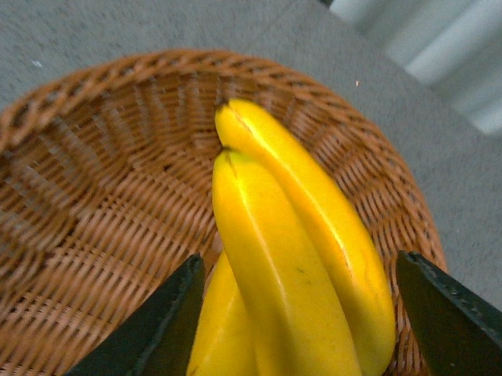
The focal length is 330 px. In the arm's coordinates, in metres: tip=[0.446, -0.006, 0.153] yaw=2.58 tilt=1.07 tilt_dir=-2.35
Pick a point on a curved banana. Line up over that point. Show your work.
Curved banana: pixel (222, 357)
Going straight down, the gripper lands at: (222, 299)
Error right in the picture ≈ 0.002 m
Error up in the picture ≈ -0.024 m
Picture right, in the arm's axes = (cos(yaw), sin(yaw)) = (cos(2.58), sin(2.58)) = (-0.846, 0.533)
Picture up, in the arm's axes = (-sin(yaw), cos(yaw)) = (-0.533, -0.846)
Move = error right * picture right + error up * picture up = 0.002 * (-0.846, 0.533) + (-0.024) * (-0.533, -0.846) = (0.011, 0.021) m
Goal = tip + move = (0.446, -0.006) + (0.011, 0.021) = (0.457, 0.015) m
Length of the move = sqrt(0.011^2 + 0.021^2) = 0.024 m
Lined up to begin with (within 0.02 m)? 0.024 >= 0.02, so no
